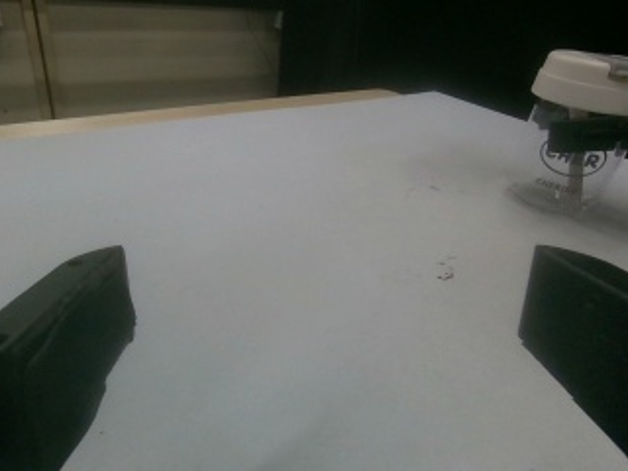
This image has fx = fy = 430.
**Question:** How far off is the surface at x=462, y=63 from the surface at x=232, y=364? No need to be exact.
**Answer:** ~98cm

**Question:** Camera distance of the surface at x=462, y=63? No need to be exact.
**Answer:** ~98cm

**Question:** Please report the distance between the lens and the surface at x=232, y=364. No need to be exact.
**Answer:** ~18cm

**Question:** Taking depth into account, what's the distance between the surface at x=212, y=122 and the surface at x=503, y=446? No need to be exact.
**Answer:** ~37cm

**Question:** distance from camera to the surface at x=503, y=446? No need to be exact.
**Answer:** ~17cm

